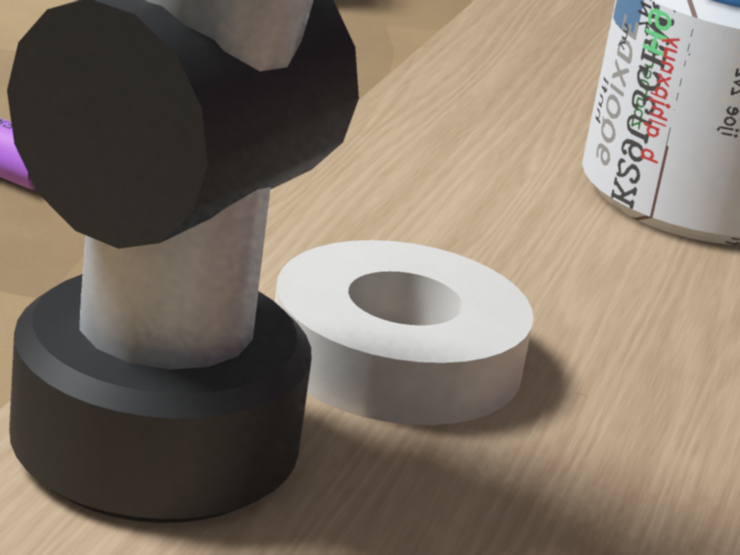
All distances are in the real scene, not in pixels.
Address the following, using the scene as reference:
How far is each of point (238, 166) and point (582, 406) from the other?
153 millimetres

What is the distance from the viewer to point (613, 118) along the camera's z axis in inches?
23.48

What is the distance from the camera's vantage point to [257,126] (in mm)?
371

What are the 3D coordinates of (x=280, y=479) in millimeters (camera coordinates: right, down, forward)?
(-21, 48, 418)

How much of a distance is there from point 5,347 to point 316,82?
134 mm

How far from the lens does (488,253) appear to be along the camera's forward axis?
0.562m

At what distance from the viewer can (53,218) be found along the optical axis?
545mm

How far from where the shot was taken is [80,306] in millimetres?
421

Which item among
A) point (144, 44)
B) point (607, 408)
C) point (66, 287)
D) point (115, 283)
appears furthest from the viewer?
point (607, 408)

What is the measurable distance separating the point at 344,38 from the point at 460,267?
0.124m

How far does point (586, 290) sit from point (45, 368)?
0.678 feet

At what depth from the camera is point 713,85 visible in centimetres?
56.6

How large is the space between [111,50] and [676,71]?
260mm

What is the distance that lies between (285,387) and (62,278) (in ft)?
0.420

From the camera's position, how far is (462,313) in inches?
18.90

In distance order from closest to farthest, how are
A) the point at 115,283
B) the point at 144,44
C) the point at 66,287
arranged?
the point at 144,44 < the point at 115,283 < the point at 66,287

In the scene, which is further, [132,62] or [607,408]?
[607,408]

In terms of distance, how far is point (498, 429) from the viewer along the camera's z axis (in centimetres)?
46.5

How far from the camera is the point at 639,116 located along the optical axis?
1.918 ft

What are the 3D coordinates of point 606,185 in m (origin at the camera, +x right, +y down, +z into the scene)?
(0.081, -0.032, 0.604)

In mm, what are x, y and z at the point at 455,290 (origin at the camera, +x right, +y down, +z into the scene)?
(24, 4, 492)

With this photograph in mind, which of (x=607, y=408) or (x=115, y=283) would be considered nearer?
(x=115, y=283)
